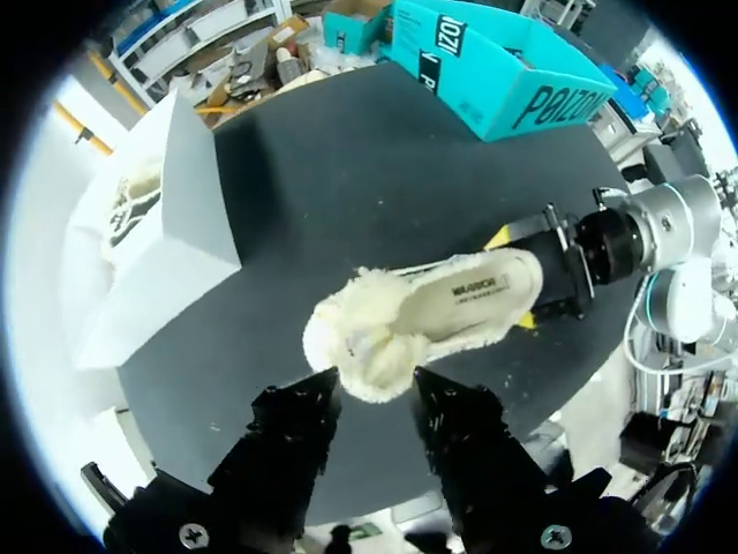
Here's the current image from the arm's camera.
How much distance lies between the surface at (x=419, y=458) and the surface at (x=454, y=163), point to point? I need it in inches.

15.3 inches

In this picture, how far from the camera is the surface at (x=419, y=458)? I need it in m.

0.243 meters

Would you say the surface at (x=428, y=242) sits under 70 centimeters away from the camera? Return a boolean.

True

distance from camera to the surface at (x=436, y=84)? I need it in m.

0.294 meters

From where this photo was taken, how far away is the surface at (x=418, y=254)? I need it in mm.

276 millimeters

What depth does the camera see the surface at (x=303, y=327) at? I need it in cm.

26.3 centimeters

